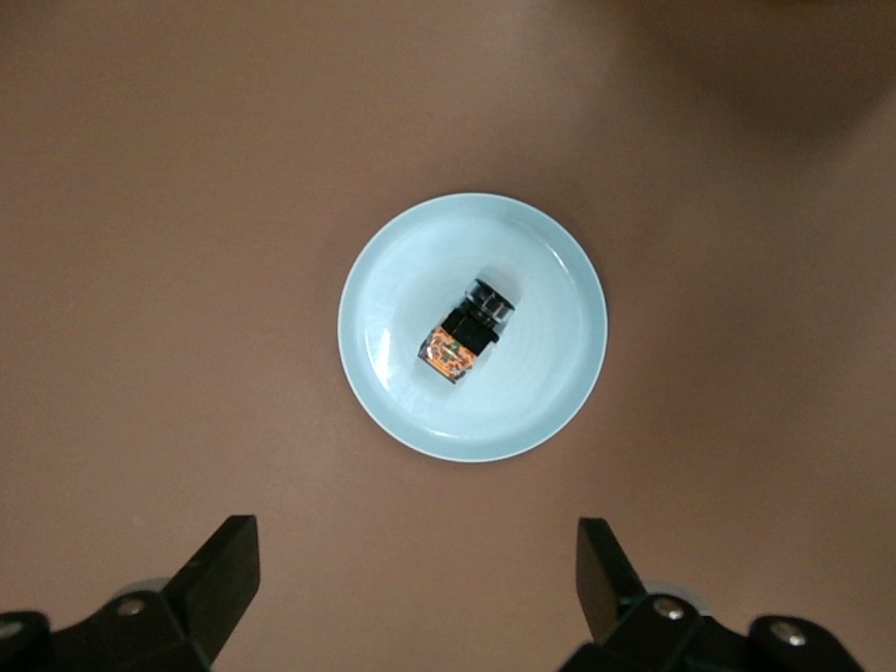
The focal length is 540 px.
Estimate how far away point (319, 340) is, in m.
0.39
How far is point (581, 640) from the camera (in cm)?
41.9
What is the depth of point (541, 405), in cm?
39.3
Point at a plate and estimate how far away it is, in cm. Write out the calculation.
Position in the image: (534, 378)
Edge pixels: (378, 422), (568, 232)
Apparent span = √((568 - 378)² + (422 - 232)²) = 269 px
Real span ≈ 18.7 cm
Distance from the camera = focal length · real span / apparent span = 540 · 18.7 / 269 = 37.5 cm
